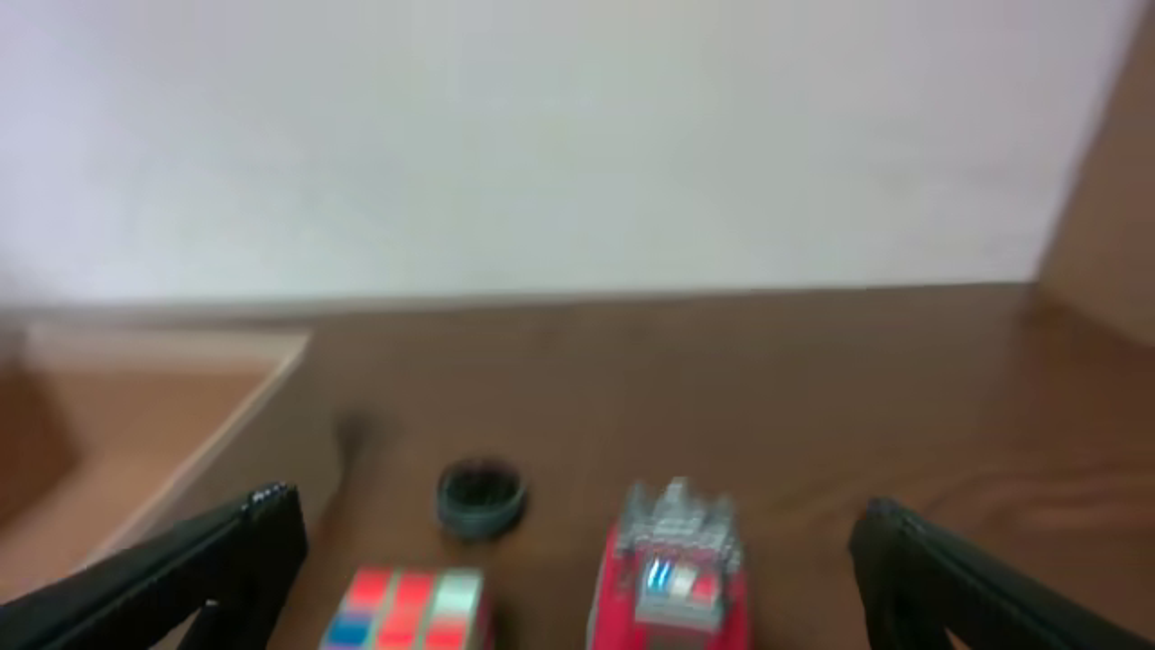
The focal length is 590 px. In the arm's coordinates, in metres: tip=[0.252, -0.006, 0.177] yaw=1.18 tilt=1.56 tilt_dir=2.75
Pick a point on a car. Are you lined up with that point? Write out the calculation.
Car: pixel (670, 569)
Where the gripper would land if it went straight down: below the image
Error right in the image ≈ 0.030 m
Error up in the image ≈ 0.086 m
Image right, in the arm's axes = (cos(yaw), sin(yaw)) = (cos(1.18), sin(1.18)) = (0.381, 0.925)
Image up, in the arm's axes = (-sin(yaw), cos(yaw)) = (-0.925, 0.381)
Move = error right × image right + error up × image up = 0.030 × (0.381, 0.925) + 0.086 × (-0.925, 0.381) = (-0.068, 0.061) m
Target = tip + move = (0.252, -0.006) + (-0.068, 0.061) = (0.184, 0.055) m
Length of the move = √((-0.068)² + 0.061²) = 0.091 m
Lined up (within 0.02 m)? 0.091 ≥ 0.02, so no
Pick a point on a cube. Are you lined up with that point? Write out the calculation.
Cube: pixel (406, 611)
Where the gripper would land if it went straight down: below the image
Error right in the image ≈ -0.074 m
Error up in the image ≈ 0.087 m
Image right, in the arm's axes = (cos(yaw), sin(yaw)) = (cos(1.18), sin(1.18)) = (0.381, 0.925)
Image up, in the arm's axes = (-sin(yaw), cos(yaw)) = (-0.925, 0.381)
Move = error right × image right + error up × image up = -0.074 × (0.381, 0.925) + 0.087 × (-0.925, 0.381) = (-0.109, -0.035) m
Target = tip + move = (0.252, -0.006) + (-0.109, -0.035) = (0.143, -0.041) m
Length of the move = √((-0.109)² + (-0.035)²) = 0.114 m
Lined up (within 0.02 m)? 0.114 ≥ 0.02, so no
